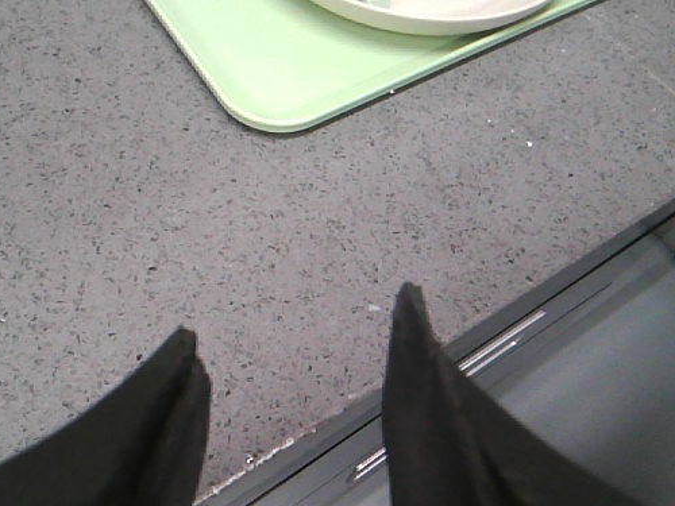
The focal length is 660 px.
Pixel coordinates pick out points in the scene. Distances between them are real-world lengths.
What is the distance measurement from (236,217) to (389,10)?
0.492ft

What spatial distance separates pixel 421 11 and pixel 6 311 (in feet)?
0.947

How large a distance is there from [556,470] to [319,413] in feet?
0.669

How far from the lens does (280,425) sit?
0.270m

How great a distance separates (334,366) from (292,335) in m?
0.023

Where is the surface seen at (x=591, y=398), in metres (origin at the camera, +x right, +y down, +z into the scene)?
(0.429, 0.245, 1.156)

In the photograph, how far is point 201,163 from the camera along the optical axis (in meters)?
0.328

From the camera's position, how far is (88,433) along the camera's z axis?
81mm

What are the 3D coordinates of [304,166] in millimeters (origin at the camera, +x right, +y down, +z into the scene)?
(-17, -44, 337)

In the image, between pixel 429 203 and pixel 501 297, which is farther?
pixel 429 203

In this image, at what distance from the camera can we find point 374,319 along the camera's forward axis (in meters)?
0.300

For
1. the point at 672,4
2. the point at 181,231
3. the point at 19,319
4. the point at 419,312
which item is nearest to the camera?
the point at 419,312

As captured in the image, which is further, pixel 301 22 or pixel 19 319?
pixel 301 22

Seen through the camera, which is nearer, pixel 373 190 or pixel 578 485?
pixel 578 485

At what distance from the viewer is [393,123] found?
361mm

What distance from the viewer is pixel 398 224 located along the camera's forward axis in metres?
0.327

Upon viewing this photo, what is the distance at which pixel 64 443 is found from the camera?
7.9 centimetres

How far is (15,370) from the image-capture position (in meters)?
0.265

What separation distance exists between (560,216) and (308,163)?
0.132m

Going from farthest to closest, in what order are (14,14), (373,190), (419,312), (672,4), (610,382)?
(610,382), (672,4), (14,14), (373,190), (419,312)

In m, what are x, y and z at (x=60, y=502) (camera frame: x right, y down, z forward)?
(-0.028, 0.025, 0.067)

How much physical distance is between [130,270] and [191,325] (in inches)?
1.52

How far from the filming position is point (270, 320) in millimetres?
292
